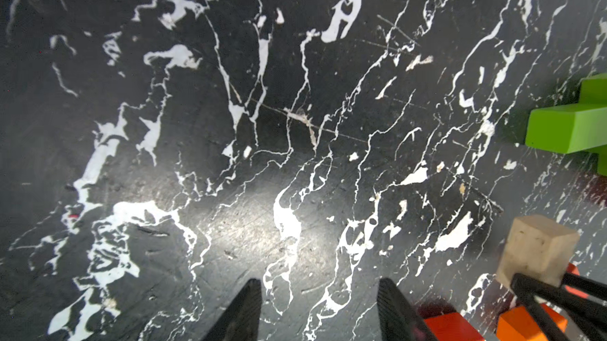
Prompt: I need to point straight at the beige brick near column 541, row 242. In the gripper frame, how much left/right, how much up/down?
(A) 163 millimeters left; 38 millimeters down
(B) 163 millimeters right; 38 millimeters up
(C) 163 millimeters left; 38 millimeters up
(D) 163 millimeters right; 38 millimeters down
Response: D

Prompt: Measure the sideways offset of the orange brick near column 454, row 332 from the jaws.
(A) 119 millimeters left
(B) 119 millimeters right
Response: B

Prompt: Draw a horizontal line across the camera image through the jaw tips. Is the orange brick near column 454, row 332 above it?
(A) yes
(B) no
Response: B

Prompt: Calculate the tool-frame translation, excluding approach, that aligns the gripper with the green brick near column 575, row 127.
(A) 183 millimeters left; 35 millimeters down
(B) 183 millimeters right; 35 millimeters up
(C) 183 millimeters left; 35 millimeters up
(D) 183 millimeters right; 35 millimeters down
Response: B

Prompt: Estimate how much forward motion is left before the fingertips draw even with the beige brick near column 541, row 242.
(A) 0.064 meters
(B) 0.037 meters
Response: A

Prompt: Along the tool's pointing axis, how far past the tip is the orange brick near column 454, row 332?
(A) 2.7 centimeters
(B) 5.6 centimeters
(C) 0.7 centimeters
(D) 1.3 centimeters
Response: B

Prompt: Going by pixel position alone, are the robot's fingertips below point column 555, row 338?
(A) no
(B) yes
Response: A

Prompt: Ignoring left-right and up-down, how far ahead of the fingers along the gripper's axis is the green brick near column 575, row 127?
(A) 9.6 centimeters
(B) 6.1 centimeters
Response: A

